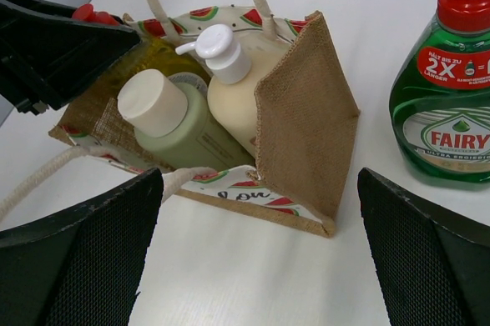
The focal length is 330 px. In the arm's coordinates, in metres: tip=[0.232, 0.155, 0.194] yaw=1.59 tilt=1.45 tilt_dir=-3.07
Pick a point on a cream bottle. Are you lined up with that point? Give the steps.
Cream bottle: pixel (175, 126)
Going straight down, the gripper lands at: (335, 252)
Error right in the image: about -0.097 m
Error up in the image: about 0.082 m
Image right, in the arm's axes = (cos(yaw), sin(yaw)) = (cos(1.59), sin(1.59)) = (-0.019, 1.000)
Image up, in the arm's axes = (-sin(yaw), cos(yaw)) = (-1.000, -0.019)
Move = error right * image right + error up * image up = -0.097 * (-0.019, 1.000) + 0.082 * (-1.000, -0.019) = (-0.080, -0.099) m
Target = tip + move = (0.232, 0.155) + (-0.080, -0.099) = (0.152, 0.056) m
Length of the move = sqrt((-0.080)^2 + (-0.099)^2) = 0.127 m
Lined up (within 0.02 m)? 0.127 >= 0.02, so no
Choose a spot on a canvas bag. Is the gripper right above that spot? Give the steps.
Canvas bag: pixel (309, 112)
Going straight down, the gripper lands at: (335, 252)
Error right in the image: about 0.005 m (as if seen from straight overhead; perspective puts the point's pixel left of the landing spot)
Error up in the image: about 0.095 m
Image right, in the arm's axes = (cos(yaw), sin(yaw)) = (cos(1.59), sin(1.59)) = (-0.019, 1.000)
Image up, in the arm's axes = (-sin(yaw), cos(yaw)) = (-1.000, -0.019)
Move = error right * image right + error up * image up = 0.005 * (-0.019, 1.000) + 0.095 * (-1.000, -0.019) = (-0.095, 0.003) m
Target = tip + move = (0.232, 0.155) + (-0.095, 0.003) = (0.137, 0.158) m
Length of the move = sqrt((-0.095)^2 + 0.003^2) = 0.095 m
Lined up (within 0.02 m)? 0.095 >= 0.02, so no
